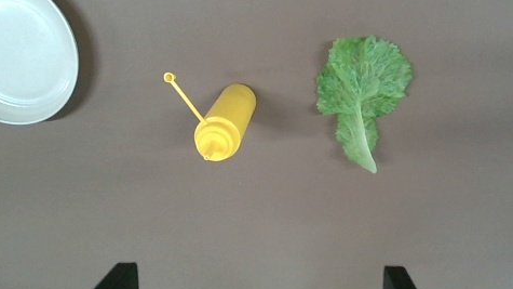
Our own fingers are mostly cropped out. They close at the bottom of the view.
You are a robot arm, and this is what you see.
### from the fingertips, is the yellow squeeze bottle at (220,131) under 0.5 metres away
yes

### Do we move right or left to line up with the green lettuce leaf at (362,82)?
right

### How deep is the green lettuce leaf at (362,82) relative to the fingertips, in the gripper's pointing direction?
~365 millimetres

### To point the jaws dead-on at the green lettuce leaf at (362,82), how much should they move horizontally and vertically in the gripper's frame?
right: 101 millimetres, up: 68 millimetres

